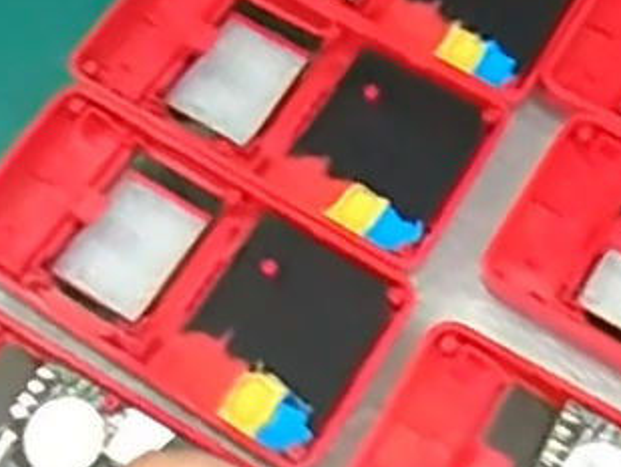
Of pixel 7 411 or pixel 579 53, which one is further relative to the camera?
pixel 579 53

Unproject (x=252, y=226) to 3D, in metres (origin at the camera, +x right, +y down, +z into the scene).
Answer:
(-0.017, -0.002, 0.348)

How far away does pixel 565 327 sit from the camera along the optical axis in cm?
33.3

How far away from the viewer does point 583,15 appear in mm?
367

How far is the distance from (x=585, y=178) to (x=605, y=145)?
1.1 centimetres

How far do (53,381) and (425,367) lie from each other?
0.099m

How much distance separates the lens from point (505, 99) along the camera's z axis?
14.15 inches

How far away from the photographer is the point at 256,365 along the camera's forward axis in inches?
13.05

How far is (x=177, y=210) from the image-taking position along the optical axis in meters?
0.362

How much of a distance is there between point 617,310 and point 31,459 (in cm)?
16.2

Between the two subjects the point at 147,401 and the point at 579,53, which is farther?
the point at 579,53

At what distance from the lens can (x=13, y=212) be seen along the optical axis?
1.137 ft

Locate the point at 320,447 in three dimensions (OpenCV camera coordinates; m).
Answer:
(0.003, 0.055, 0.321)

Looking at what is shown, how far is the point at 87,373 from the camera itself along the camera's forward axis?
1.080ft

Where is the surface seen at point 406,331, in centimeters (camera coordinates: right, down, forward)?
(2.6, 2.6, 33.2)

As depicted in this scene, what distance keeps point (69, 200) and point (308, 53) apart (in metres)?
0.087

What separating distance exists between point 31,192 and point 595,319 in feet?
0.536

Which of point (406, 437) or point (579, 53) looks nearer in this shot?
point (406, 437)

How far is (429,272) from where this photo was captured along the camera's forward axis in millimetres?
341

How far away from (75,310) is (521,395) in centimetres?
12.5

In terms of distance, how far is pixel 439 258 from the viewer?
342 mm
